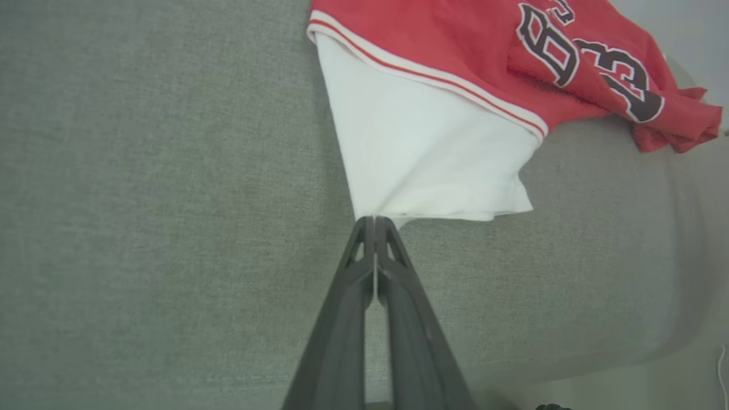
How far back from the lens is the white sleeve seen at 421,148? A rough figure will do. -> 15 cm
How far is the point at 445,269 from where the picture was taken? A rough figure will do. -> 15 cm
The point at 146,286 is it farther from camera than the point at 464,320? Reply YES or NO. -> NO
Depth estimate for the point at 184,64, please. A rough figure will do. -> 13 cm
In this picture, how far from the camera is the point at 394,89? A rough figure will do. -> 16 cm
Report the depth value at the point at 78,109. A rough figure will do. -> 11 cm
